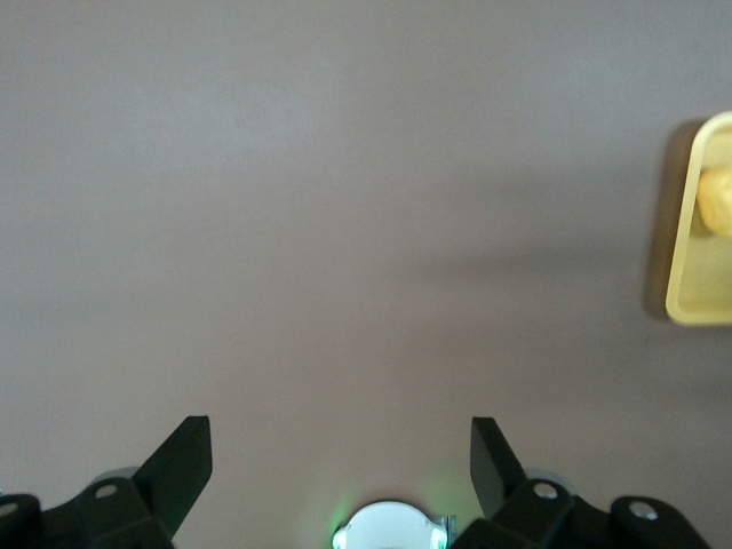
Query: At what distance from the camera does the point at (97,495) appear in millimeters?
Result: 102 millimeters
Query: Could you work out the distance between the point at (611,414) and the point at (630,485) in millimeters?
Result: 134 millimeters
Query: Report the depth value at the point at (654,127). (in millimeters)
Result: 537 millimeters
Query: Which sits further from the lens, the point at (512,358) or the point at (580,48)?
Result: the point at (512,358)
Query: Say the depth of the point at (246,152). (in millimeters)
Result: 569 millimeters
